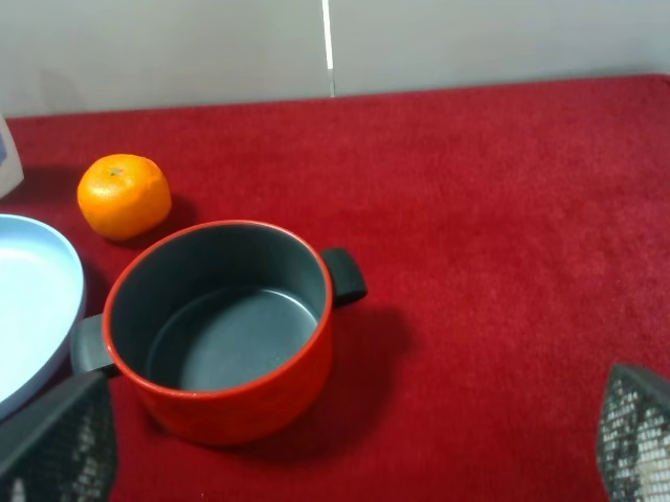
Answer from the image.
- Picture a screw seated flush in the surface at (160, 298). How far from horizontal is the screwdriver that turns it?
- 4 degrees
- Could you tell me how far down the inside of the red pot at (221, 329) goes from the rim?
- 6.6 cm
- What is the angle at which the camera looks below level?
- 47 degrees
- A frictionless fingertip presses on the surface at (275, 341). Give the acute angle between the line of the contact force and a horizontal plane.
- 88 degrees
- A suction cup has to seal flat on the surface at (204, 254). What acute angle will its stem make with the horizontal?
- 4 degrees
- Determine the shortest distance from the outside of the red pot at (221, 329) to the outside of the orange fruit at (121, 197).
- 7.9 cm
